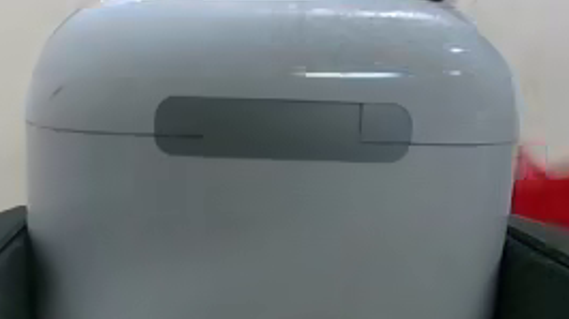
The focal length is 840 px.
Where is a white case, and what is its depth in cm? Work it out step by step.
Location: (272, 170)
Endpoints: (28, 193), (510, 193)
Span in the image = 510 − 28 = 482 px
Actual span ≈ 5.2 cm
Distance = focal length × actual span ÷ span in the image = 840 × 5.2 ÷ 482 = 9.1 cm
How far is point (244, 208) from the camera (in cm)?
8.8
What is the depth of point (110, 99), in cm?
8.6
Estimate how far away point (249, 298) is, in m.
0.090
